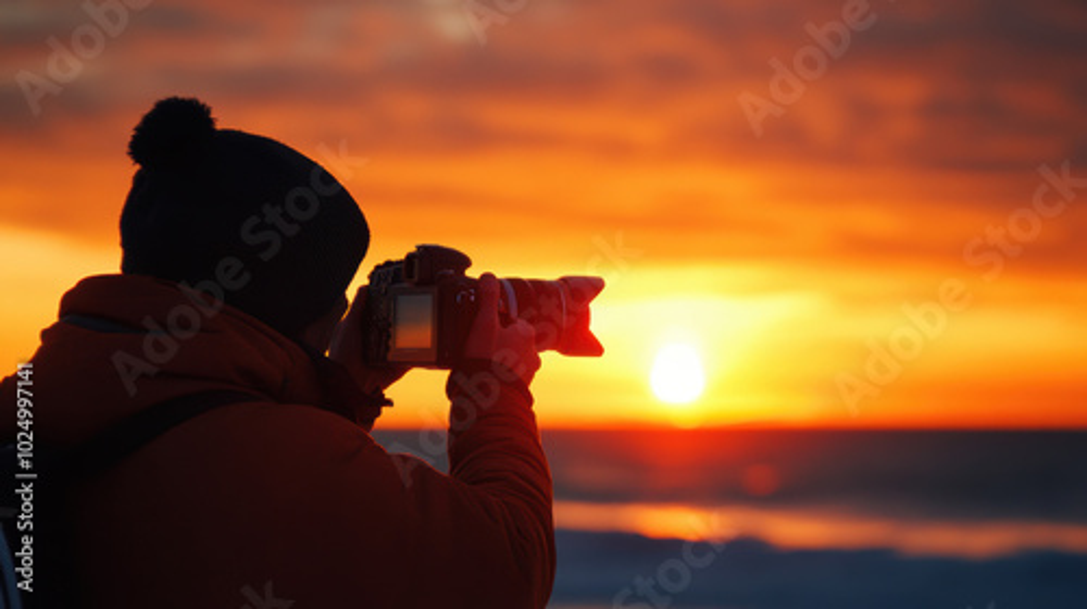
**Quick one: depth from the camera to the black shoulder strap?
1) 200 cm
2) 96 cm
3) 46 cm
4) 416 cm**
1)

